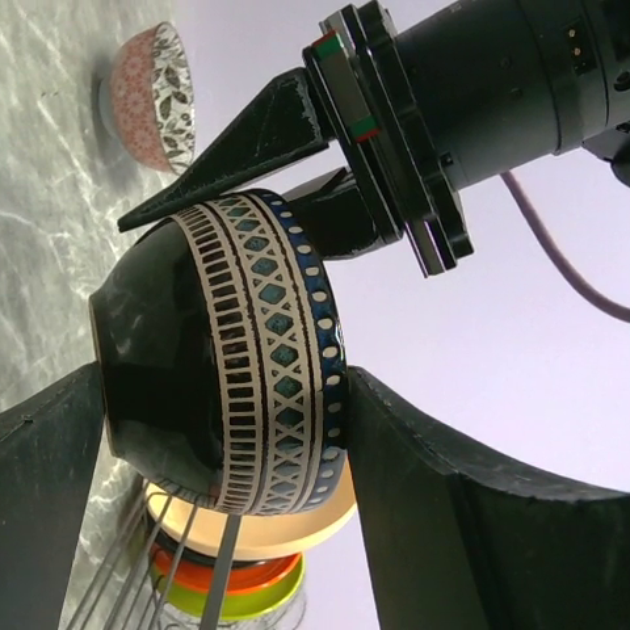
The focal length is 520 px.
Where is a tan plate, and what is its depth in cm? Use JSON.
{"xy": [265, 537], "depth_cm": 39.0}
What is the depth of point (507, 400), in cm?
67.2
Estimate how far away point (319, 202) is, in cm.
15.9
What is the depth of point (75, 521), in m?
0.122
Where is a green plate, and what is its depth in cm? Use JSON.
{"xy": [239, 607], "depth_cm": 43.4}
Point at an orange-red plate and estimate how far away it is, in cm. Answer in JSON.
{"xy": [193, 576], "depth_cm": 42.9}
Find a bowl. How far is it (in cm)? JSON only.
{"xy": [217, 328], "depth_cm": 12.4}
